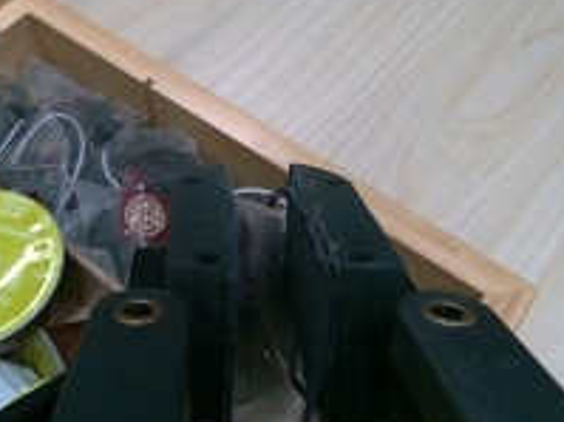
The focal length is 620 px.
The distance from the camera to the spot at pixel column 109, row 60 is 9.3 inches.
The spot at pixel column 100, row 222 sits 8.4 inches from the camera.
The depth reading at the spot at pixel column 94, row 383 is 2.3 inches.
